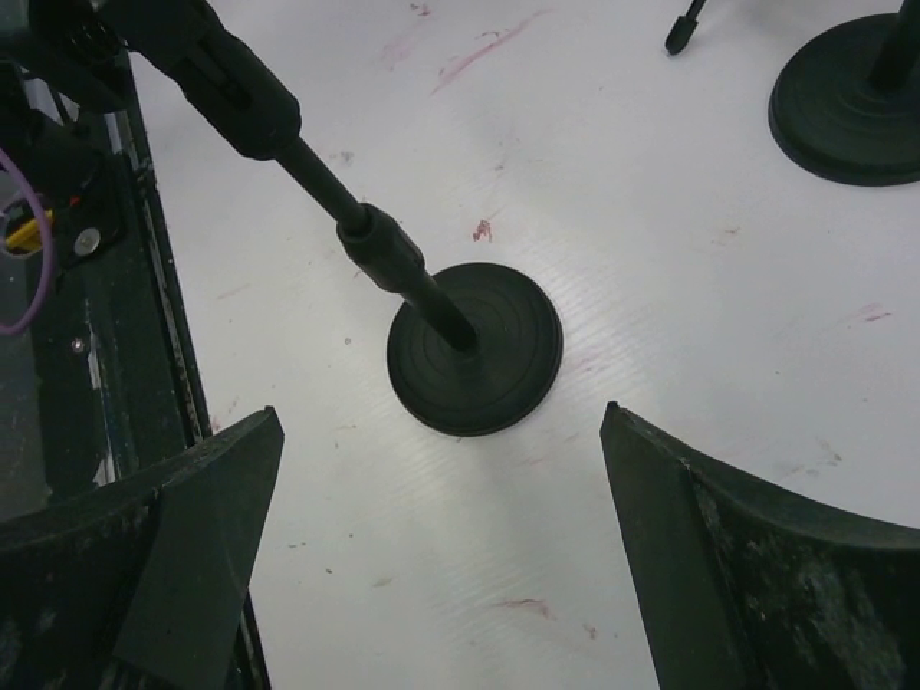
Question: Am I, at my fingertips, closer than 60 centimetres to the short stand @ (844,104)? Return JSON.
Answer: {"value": true}

